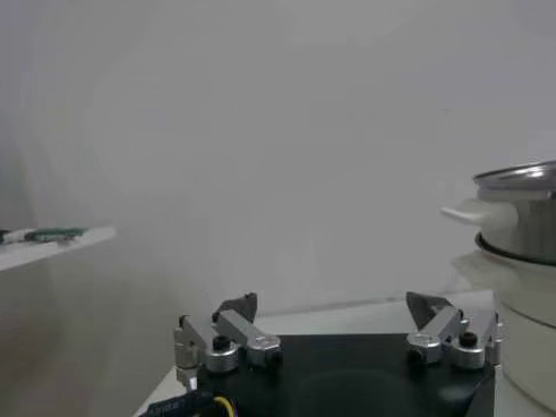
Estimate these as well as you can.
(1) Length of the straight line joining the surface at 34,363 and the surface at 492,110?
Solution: 40.7 inches.
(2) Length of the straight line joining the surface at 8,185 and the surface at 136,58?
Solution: 14.6 inches.
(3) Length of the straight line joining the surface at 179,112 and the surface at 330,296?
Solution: 17.4 inches.
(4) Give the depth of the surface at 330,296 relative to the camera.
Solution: 27.1 inches.
